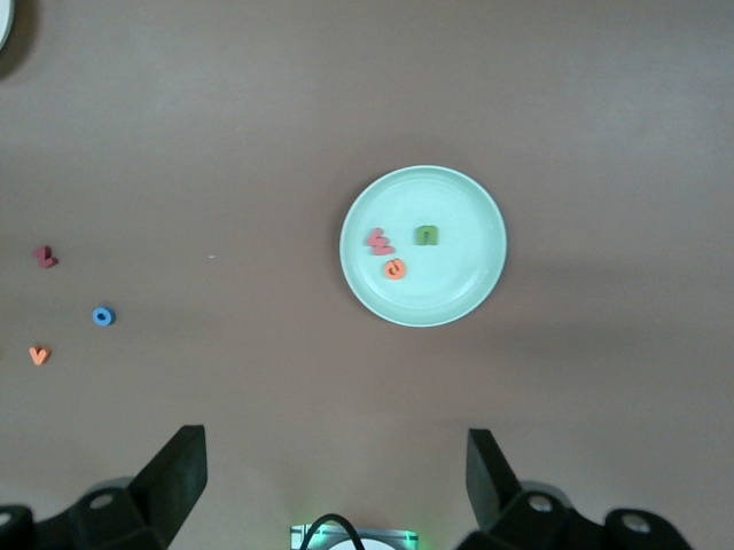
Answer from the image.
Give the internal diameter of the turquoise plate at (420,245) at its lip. 18.8 centimetres
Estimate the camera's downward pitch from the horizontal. 74 degrees
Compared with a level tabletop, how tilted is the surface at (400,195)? 8 degrees
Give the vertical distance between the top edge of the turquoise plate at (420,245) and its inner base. 2.1 centimetres
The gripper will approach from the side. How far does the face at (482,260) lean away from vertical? 58 degrees
